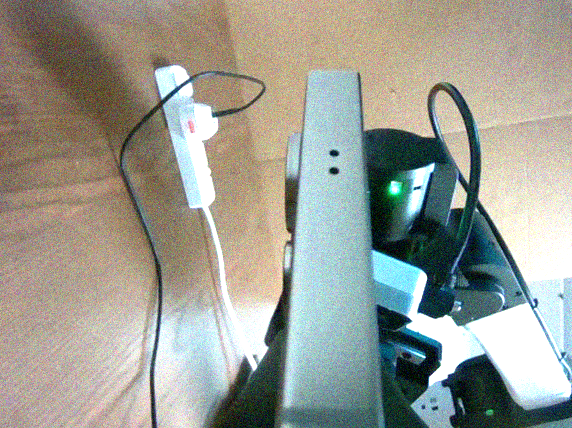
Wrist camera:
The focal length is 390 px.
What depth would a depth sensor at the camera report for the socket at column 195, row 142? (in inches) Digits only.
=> 23.2
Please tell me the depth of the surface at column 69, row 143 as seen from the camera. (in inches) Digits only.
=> 14.8
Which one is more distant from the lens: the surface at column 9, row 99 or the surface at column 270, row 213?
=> surface at column 270, row 213
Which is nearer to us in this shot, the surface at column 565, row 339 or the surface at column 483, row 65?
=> surface at column 483, row 65
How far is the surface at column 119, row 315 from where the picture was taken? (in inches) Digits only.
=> 16.3
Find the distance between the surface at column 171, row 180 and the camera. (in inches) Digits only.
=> 22.1
